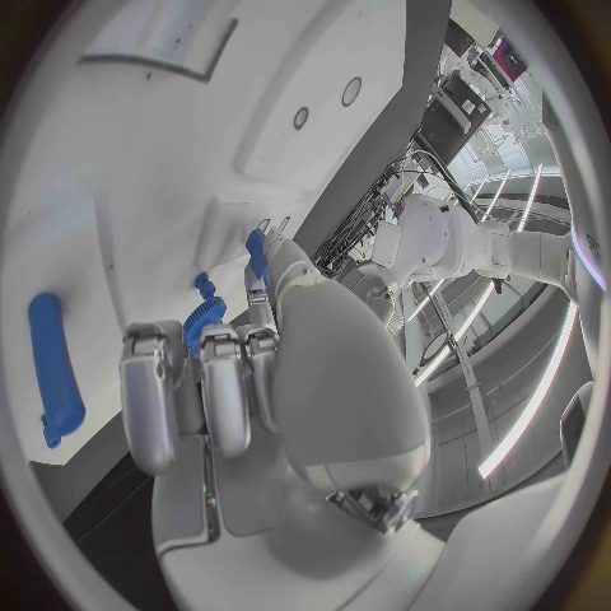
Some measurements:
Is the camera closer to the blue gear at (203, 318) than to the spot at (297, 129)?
nope

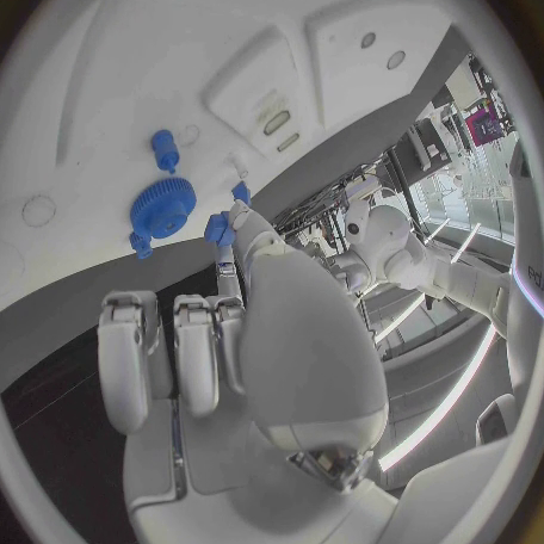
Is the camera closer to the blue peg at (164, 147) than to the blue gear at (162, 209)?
yep

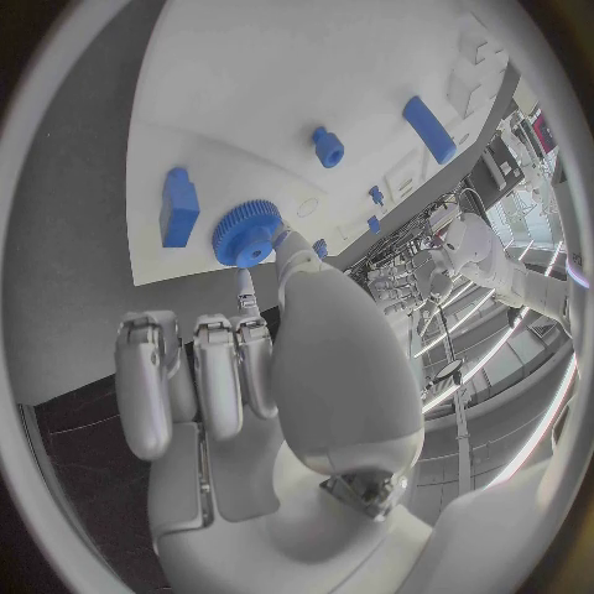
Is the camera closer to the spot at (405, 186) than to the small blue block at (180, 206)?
nope

